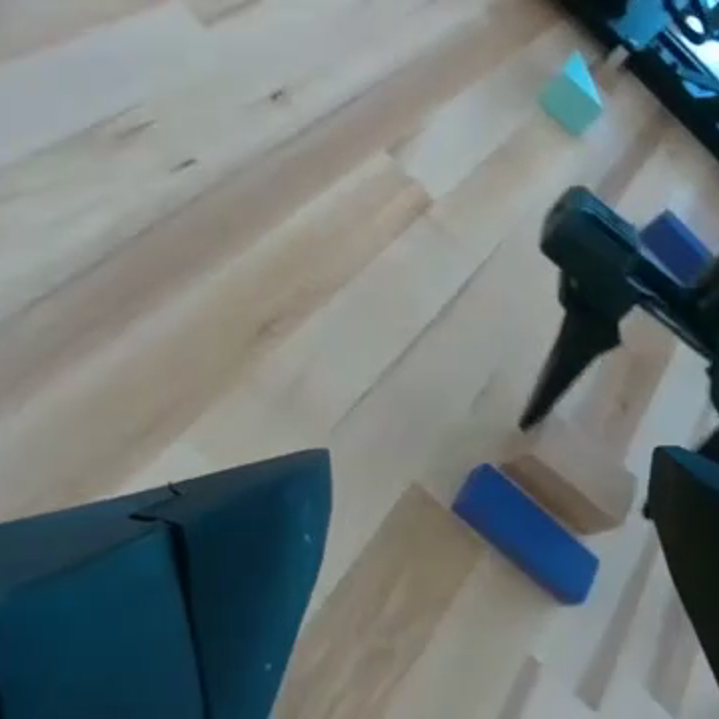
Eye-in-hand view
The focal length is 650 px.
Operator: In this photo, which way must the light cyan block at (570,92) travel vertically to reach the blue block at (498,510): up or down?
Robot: down
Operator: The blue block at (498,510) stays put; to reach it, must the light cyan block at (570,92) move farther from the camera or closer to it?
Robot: closer
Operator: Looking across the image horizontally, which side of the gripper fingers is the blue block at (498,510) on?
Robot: right
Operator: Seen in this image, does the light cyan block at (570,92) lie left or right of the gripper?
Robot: right
